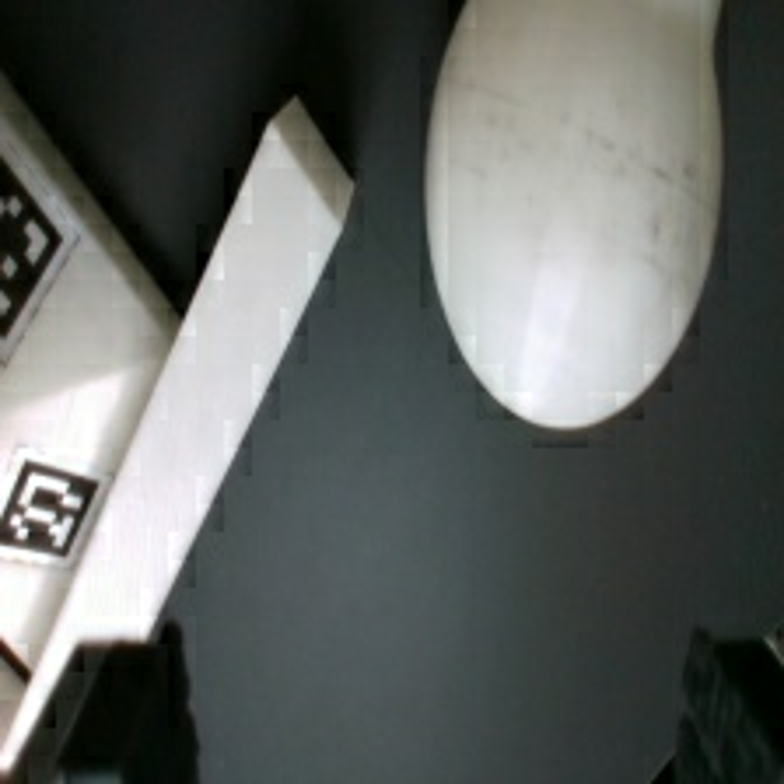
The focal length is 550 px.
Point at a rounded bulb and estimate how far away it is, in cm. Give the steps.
Location: (561, 211)
Opposite edges: (428, 215), (715, 215)
Size in the image = 715 - 428 = 287 px
Real size ≈ 5.2 cm
Distance from the camera = focal length × real size / size in the image = 550 × 5.2 / 287 = 10.0 cm
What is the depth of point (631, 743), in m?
0.193
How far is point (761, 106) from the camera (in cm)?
14.6
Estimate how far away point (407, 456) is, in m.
0.171
